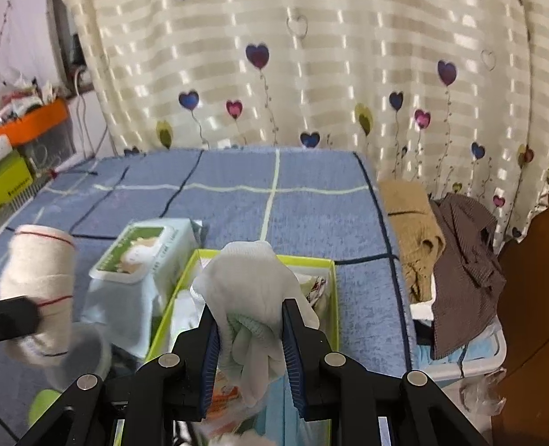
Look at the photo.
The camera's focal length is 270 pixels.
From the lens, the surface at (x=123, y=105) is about 571 mm away.
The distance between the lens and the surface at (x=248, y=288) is 106 mm.
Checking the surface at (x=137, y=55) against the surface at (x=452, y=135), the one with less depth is the surface at (x=137, y=55).
